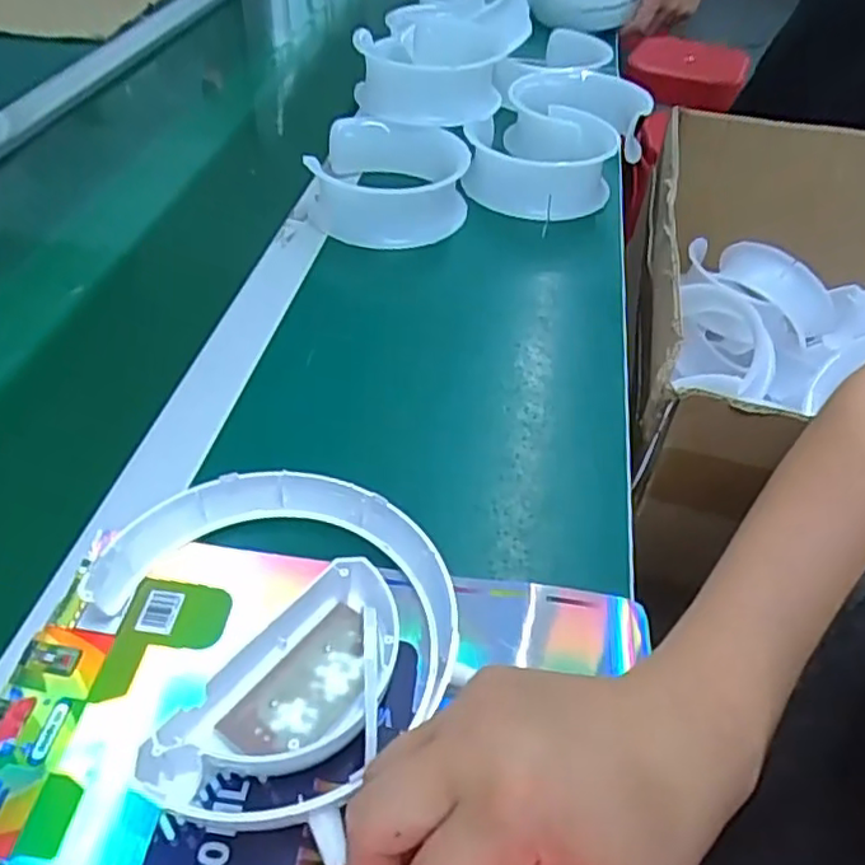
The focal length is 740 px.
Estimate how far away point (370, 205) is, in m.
0.641
